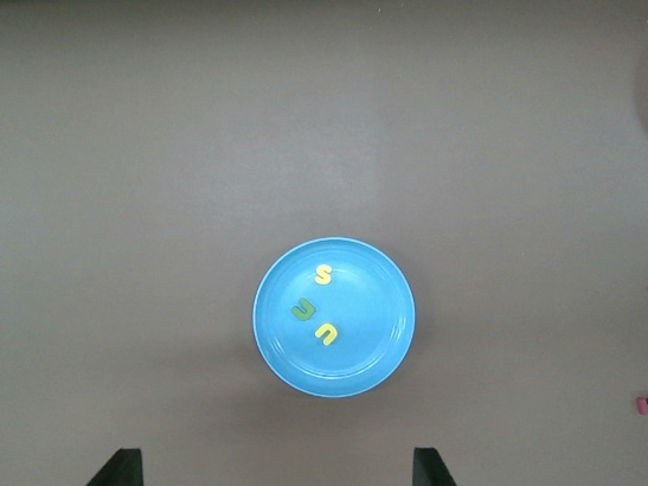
Q: How broad is the blue plate at pixel x=334, y=306 (cm)? Roughly is fine. Format: JSON
A: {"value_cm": 20}
